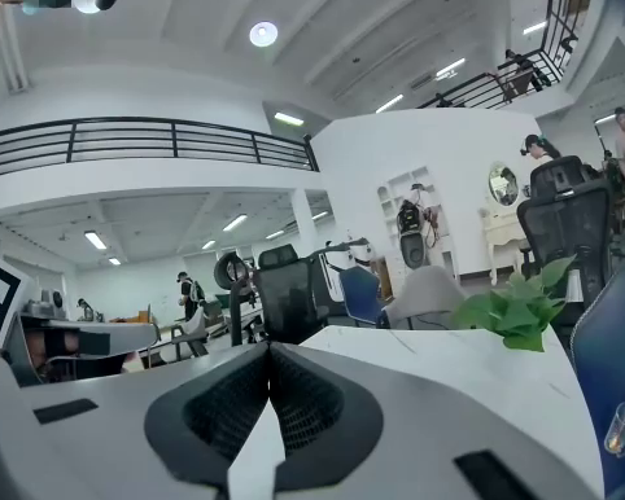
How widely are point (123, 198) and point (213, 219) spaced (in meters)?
2.261

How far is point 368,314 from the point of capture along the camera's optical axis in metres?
1.675

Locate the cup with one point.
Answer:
(620, 429)

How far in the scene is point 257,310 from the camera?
2573 mm

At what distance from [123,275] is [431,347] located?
715.0cm

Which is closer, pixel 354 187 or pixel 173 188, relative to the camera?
pixel 173 188

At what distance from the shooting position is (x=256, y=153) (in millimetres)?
3300

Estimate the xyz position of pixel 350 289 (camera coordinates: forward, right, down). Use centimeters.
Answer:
(172.8, 34.1, 34.7)

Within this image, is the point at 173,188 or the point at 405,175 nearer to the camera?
the point at 173,188

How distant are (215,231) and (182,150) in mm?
3086

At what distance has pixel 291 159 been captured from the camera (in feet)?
13.155

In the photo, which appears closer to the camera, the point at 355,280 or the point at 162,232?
the point at 355,280

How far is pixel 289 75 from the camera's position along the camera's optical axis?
4.379 m

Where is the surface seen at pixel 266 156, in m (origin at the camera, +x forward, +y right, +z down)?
(3.485, -0.841, -1.829)

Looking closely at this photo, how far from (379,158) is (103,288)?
7.888 m

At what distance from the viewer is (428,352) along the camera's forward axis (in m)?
0.421

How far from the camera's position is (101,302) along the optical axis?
3.666 metres

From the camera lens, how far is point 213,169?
2452 millimetres
